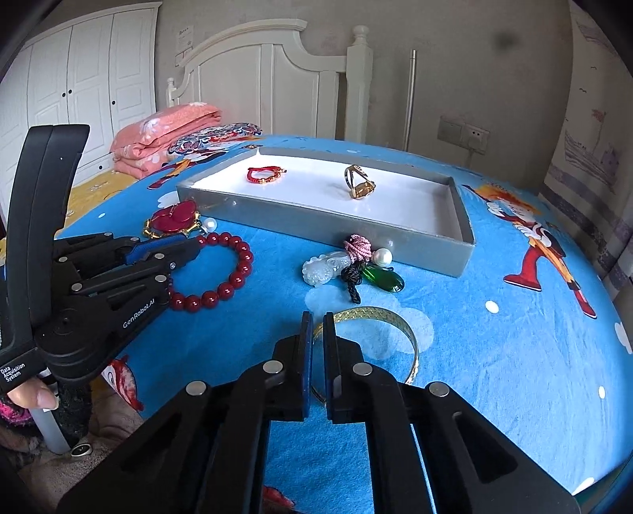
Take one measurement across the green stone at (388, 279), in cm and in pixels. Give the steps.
True size ≈ 3.2 cm
Edges: (365, 265), (403, 288)
Size in pixels = √((403 - 365)² + (288 - 265)²) = 44 px
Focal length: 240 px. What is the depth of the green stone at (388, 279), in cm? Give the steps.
Depth = focal length × true size / size in pixels = 240 × 3.2 / 44 = 17.5 cm
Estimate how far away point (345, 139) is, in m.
0.821
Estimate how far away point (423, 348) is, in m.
0.126
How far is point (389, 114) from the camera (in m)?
0.734
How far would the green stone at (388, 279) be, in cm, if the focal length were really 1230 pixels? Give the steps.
Depth = focal length × true size / size in pixels = 1230 × 3.2 / 44 = 89.5 cm
